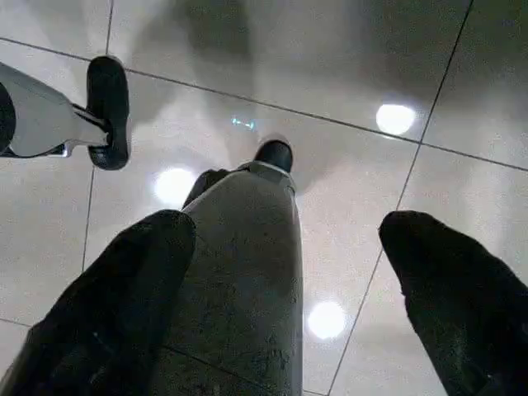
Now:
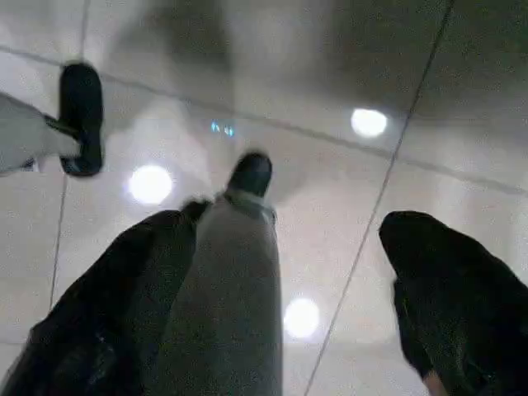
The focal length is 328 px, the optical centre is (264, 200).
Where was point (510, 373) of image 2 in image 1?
on the gripper
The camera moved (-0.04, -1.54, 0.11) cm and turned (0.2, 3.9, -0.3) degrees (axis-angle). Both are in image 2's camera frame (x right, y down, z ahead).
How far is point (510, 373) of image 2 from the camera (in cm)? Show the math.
In image 1: it moves with the camera, so can't triangulate
Depth by eye ≈ 5.8 cm
